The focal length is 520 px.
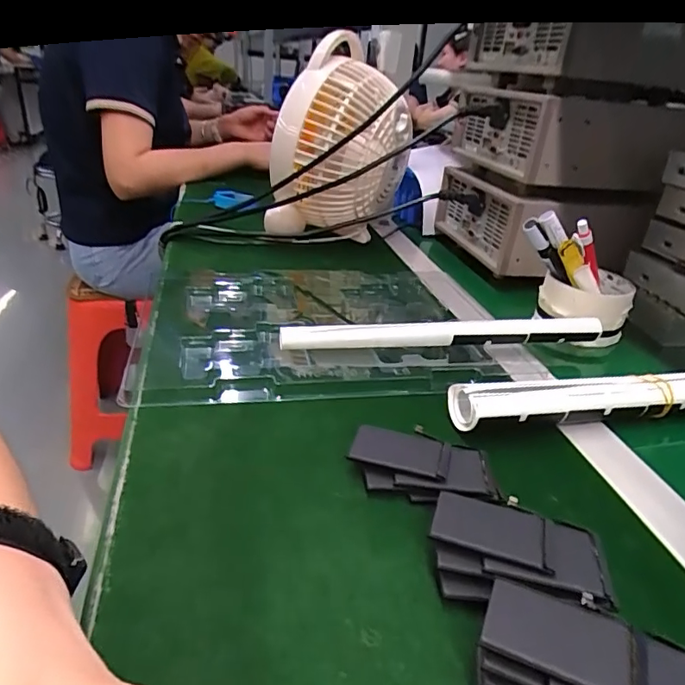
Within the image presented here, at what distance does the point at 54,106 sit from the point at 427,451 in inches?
39.53

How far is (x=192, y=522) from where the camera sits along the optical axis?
27.4 cm

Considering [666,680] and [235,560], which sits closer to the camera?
[666,680]

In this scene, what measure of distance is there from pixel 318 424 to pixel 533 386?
0.16m

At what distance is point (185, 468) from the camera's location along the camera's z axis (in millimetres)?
310

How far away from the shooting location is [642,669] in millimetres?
192

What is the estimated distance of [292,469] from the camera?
0.32 metres

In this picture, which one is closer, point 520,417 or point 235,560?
point 235,560

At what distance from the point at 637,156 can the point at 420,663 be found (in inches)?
22.72

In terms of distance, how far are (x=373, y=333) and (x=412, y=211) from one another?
0.41 metres

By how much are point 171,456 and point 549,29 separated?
1.853ft

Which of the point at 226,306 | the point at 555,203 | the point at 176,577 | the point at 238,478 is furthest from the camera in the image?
the point at 555,203

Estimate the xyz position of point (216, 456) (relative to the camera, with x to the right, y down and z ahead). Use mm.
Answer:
(-79, 71, 321)

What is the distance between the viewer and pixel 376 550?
266 millimetres

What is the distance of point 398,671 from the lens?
21.4 centimetres

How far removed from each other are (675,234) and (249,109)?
34.45 inches

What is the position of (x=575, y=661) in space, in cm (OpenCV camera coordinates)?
(8.7, 11.9, 19.2)

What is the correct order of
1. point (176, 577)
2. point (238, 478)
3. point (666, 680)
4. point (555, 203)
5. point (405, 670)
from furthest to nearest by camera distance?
point (555, 203) > point (238, 478) > point (176, 577) > point (405, 670) > point (666, 680)

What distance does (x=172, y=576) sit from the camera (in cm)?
24.3

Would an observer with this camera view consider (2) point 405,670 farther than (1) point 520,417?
No

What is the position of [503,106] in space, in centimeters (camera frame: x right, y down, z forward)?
(19.1, -28.1, 61.3)

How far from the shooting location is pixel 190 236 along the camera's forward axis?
2.197 ft

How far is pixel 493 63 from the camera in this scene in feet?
2.14
